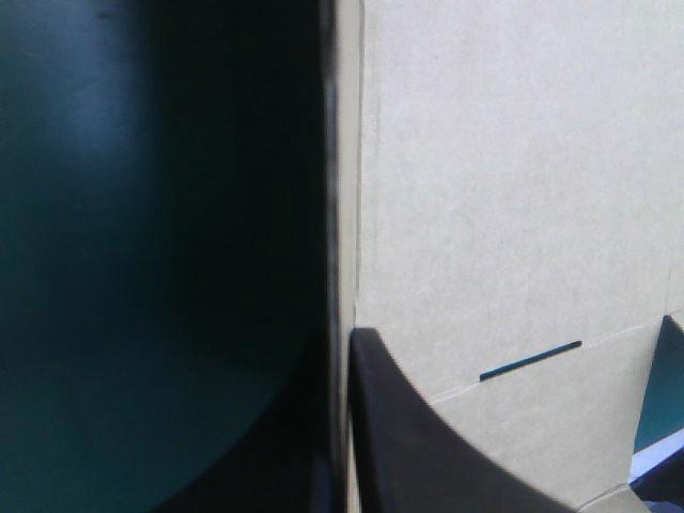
<question>From the camera, how far is point x=311, y=294?</question>
<answer>About 173 millimetres</answer>
<question>Find the depth of point x=279, y=47.</question>
<answer>About 147 millimetres</answer>
<question>Who's farther from the camera here, point x=472, y=455 or point x=233, y=202?</question>
<answer>Point x=233, y=202</answer>
<question>Checking: how far is point x=472, y=455 from point x=193, y=66?</question>
<answer>About 113 millimetres</answer>
<question>Camera distance of point x=130, y=136?</question>
<answer>About 134 millimetres</answer>
<question>Tell me how far into the scene point x=193, y=66 sits, measured from the camera.</question>
<answer>About 138 millimetres</answer>
<question>How far into the scene is point x=115, y=259, counting from the camera?</question>
<answer>About 139 millimetres</answer>
